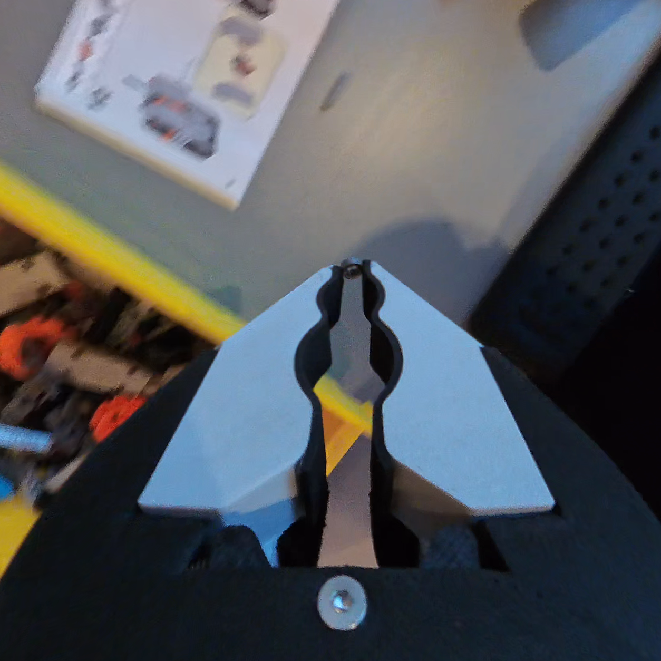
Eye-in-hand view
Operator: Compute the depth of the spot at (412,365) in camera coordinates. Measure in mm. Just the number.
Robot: 90
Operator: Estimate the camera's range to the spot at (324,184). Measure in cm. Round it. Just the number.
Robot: 29
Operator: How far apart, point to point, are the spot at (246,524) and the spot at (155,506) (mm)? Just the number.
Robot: 14
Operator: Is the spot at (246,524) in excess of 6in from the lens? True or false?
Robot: False.
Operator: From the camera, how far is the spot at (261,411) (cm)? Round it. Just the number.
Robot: 8
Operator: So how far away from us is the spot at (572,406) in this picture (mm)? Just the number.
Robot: 359
